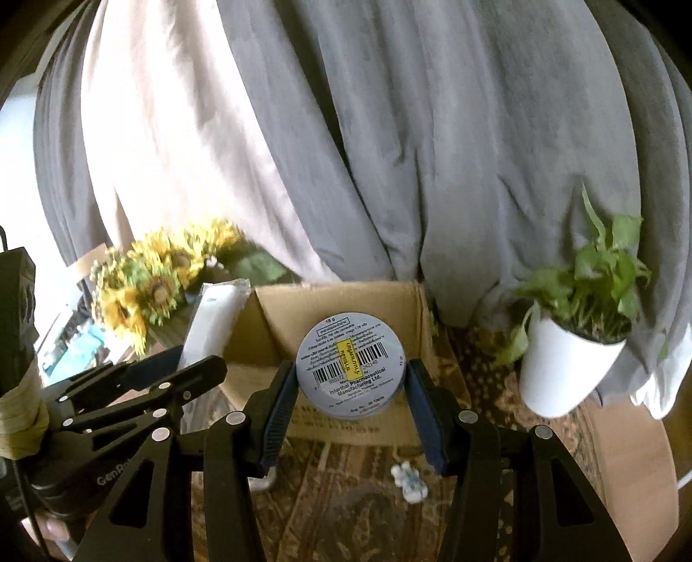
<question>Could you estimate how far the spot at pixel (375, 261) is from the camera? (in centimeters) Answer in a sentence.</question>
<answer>In this image, the depth of the spot at pixel (375, 261) is roughly 39.0 cm.</answer>
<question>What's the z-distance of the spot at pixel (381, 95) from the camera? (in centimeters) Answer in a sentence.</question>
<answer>Measured from the camera, the spot at pixel (381, 95) is 25.2 cm away.</answer>
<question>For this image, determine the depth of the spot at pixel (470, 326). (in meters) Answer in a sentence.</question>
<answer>The spot at pixel (470, 326) lies at roughly 0.425 m from the camera.</answer>
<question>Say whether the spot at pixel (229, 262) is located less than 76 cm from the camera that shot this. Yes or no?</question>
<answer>yes</answer>
